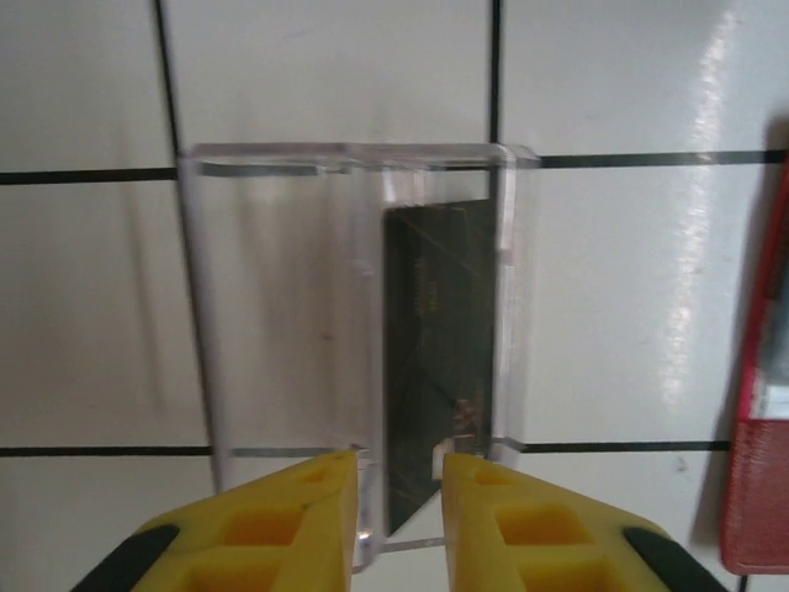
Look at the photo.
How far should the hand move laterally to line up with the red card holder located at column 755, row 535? 13.1cm to the right or so.
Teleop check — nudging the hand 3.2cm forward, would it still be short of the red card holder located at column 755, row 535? yes
